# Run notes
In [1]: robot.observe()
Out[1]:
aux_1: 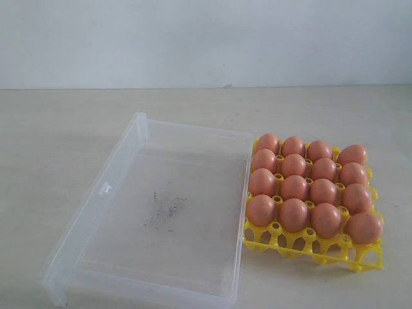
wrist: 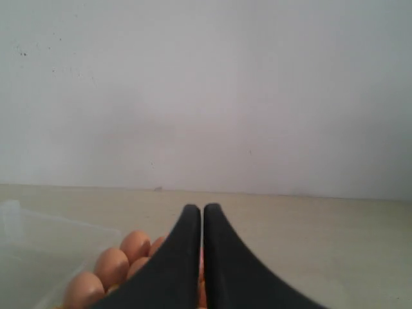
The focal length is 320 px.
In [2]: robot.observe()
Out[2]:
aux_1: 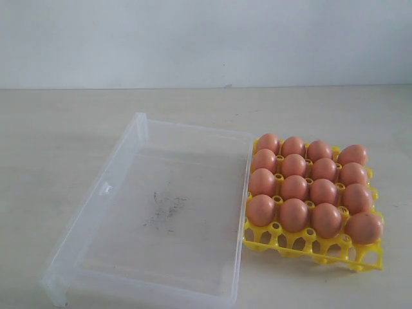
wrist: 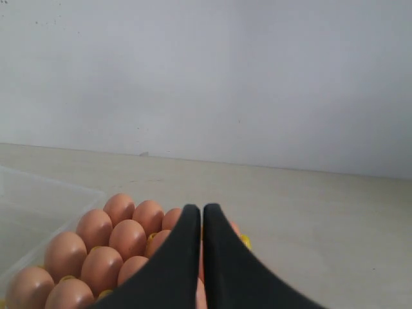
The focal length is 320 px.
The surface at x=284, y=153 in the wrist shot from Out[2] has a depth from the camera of 27.7 inches.
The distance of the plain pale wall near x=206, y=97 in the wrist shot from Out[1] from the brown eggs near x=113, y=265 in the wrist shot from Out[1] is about 15.5 inches.
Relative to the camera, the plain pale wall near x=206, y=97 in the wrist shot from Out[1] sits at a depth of 26.5 inches.
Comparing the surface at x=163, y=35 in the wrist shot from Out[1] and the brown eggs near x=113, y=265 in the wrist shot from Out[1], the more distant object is the surface at x=163, y=35 in the wrist shot from Out[1].
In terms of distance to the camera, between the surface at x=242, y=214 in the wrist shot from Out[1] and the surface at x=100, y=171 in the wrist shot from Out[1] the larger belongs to the surface at x=100, y=171 in the wrist shot from Out[1].
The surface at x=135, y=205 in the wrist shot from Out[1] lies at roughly 27.2 inches from the camera.
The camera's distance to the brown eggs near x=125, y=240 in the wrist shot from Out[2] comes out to 14.2 inches.
